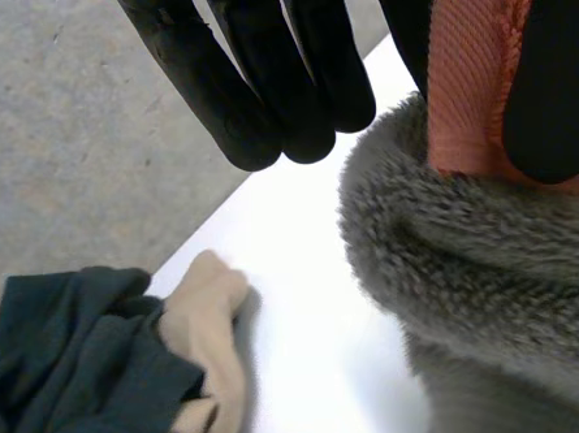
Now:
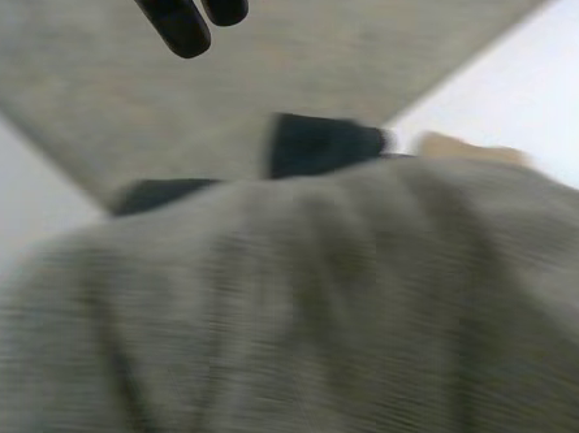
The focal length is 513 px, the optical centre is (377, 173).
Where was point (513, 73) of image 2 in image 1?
[281, 177]
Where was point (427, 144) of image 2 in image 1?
[195, 267]
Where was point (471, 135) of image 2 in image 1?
[239, 249]
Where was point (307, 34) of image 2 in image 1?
[80, 171]
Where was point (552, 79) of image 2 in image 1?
[304, 183]
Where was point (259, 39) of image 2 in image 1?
[26, 186]
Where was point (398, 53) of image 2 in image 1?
[182, 171]
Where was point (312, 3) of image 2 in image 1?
[79, 141]
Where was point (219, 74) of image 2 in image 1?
out of view
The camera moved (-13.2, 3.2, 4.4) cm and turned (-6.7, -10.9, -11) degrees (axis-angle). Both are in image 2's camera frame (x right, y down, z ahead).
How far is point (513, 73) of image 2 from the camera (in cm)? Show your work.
Same point in image 1: (281, 177)
Lens distortion: small
Corrected for the turn = (281, 177) rotated by (6.7, 10.9, 11) degrees = (386, 108)
Disparity in x = 386 − 513 = -127 px
Pixels from centre = 386 − 377 = 9 px
Depth = (focal length × move right − pixels from centre × move ahead) / disparity = (513 × (-13.2) − 9 × 4.4) / (-127) = (-6771.6 − 39.6) / (-127) = -6811.2 / (-127) = 53.6 cm
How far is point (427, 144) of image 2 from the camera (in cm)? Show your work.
Same point in image 1: (195, 267)
Lens distortion: small
Corrected for the turn = (195, 267) rotated by (6.7, 10.9, 11) degrees = (292, 178)
Disparity in x = 292 − 427 = -135 px
Pixels from centre = 292 − 377 = -85 px
Depth = (focal length × move right − pixels from centre × move ahead) / disparity = (513 × (-13.2) − (-85) × 4.4) / (-135) = (-6771.6 − (-374)) / (-135) = -6397.6 / (-135) = 47.4 cm
